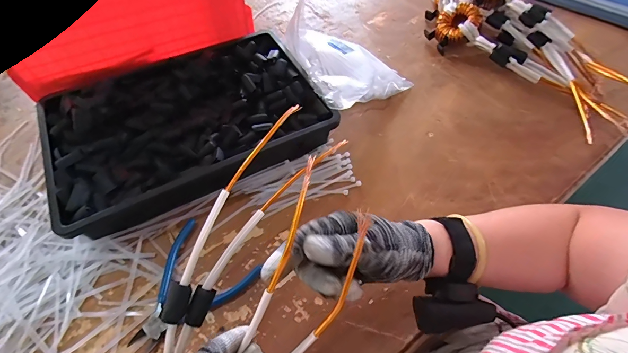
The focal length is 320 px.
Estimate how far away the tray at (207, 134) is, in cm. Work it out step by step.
Opposite edges: (48, 210), (340, 113)
True size ~ 45.9 cm
Apparent size = sqrt((340 - 48)**2 + (210 - 113)**2) = 308 px
Depth = focal length * true size / apparent size = 320 * 45.9 / 308 = 47.7 cm
